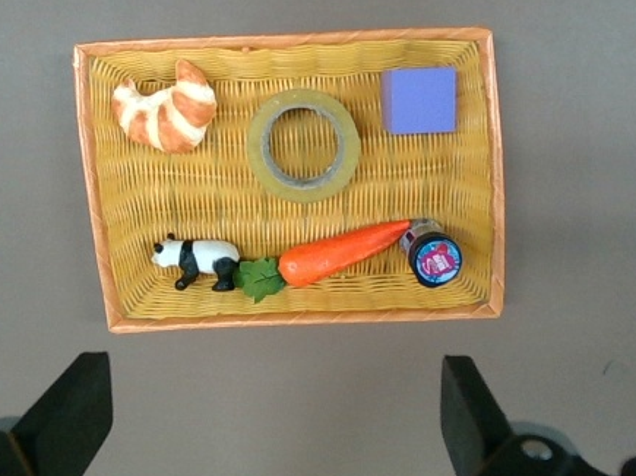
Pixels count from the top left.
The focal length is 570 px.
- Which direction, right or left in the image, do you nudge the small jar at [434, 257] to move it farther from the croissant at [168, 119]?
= right
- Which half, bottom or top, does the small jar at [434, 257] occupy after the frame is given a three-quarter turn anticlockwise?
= bottom
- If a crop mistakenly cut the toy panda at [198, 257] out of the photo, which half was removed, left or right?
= left
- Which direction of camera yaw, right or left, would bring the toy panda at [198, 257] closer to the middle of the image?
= left
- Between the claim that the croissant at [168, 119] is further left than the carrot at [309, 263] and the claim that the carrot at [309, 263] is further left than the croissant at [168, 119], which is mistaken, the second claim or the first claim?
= the second claim
